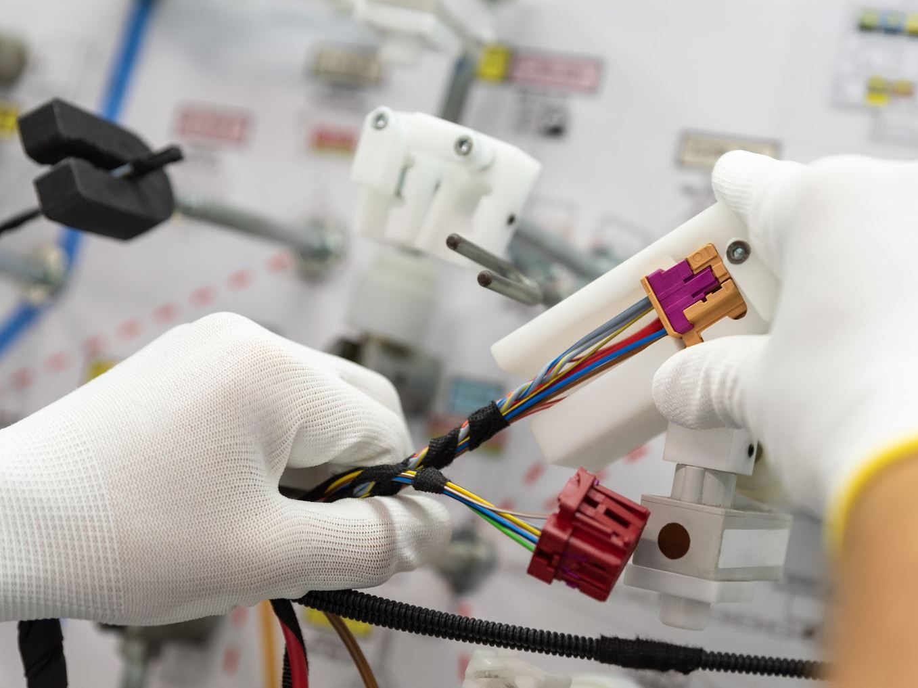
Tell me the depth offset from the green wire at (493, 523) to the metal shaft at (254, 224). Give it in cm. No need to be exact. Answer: 16 cm
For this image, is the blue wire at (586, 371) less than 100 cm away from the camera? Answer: yes
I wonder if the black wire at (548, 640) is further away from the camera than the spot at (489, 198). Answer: no
